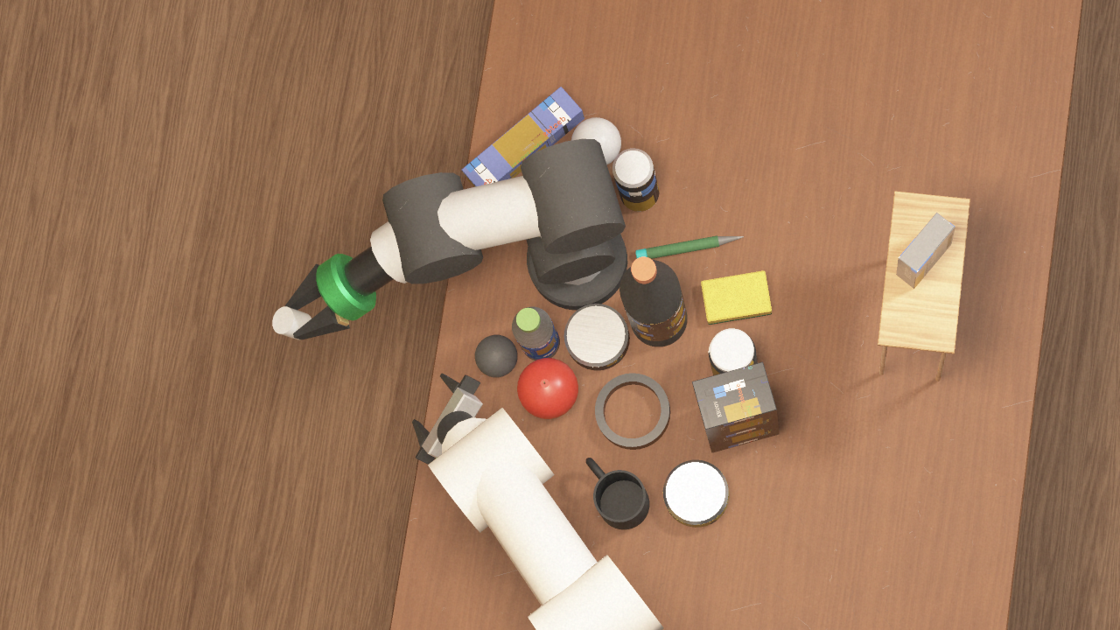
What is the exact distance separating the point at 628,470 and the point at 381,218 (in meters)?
0.955

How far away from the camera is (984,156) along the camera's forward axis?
134.29 inches

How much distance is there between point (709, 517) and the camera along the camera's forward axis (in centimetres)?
331.4

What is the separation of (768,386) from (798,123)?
43.9cm

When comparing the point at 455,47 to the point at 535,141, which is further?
the point at 455,47

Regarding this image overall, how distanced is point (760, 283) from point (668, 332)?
0.496 feet

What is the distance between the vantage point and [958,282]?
10.144 feet

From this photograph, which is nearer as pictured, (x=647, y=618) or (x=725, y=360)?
(x=647, y=618)

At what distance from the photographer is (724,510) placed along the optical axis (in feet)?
10.924

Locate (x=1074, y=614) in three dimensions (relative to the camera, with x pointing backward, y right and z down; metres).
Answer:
(-3.932, 0.787, 0.459)

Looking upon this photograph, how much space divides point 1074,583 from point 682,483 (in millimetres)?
902

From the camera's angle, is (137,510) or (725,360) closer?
(725,360)

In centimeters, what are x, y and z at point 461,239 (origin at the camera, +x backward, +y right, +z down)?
(-316.1, -12.1, -9.3)

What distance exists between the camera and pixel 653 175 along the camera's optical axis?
131.07 inches

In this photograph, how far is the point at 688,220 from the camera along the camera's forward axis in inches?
135.18

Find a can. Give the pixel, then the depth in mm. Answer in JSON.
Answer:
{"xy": [597, 337], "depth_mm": 3377}

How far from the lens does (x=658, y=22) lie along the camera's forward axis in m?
3.494

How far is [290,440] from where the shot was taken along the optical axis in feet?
13.485
